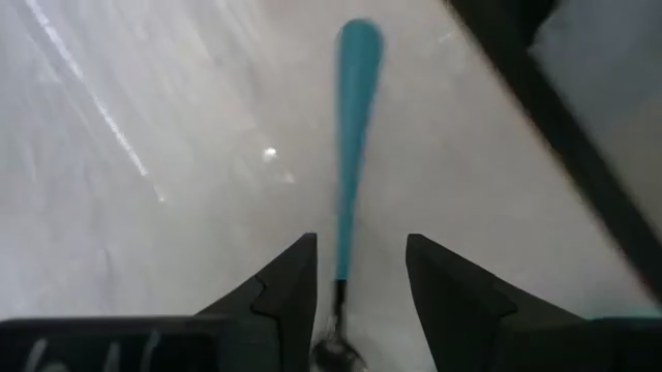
Query: Is the point at (512, 81) nearer than 20 centimeters to the camera or not? Answer yes or no.
Result: Yes.
Query: Give a pixel on a teal-handled spoon, and its distance along the optical axis in centimetres.
Result: (352, 134), 13 centimeters
Query: What is the depth value of the point at (417, 340)? Roughly is fine.
Result: Approx. 13 centimeters.
